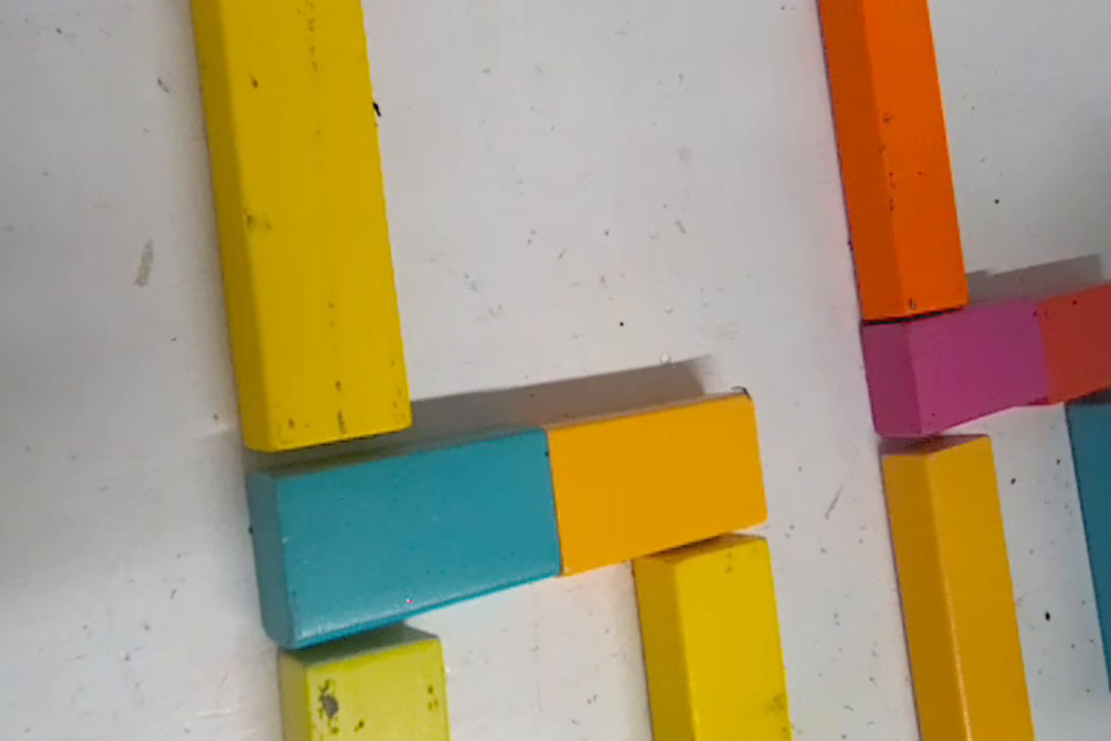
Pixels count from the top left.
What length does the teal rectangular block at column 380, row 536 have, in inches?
I'd put the teal rectangular block at column 380, row 536 at 2.4 inches.
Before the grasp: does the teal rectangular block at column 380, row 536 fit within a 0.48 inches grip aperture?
No.
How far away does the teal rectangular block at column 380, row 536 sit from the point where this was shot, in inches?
It's roughly 7.5 inches from the lens.
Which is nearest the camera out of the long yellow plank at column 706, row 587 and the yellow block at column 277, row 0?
The yellow block is nearer the lens.
